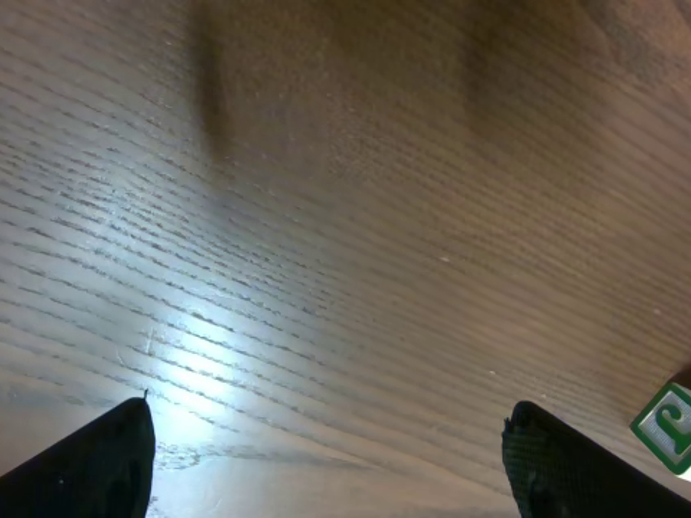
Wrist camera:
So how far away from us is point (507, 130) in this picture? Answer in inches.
Roughly 6 in.
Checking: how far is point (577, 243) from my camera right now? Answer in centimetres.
Its depth is about 18 cm.
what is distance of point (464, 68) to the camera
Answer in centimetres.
15 cm, roughly.
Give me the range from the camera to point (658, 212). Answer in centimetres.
It's about 18 cm away.
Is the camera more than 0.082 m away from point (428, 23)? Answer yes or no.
Yes
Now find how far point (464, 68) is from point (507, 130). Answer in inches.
Close to 1 in.
